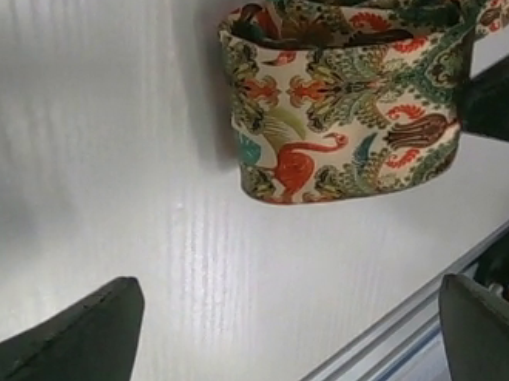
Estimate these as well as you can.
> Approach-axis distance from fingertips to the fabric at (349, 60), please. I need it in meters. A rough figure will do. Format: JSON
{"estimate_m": 0.04}
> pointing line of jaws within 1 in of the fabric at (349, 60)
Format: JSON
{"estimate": false}
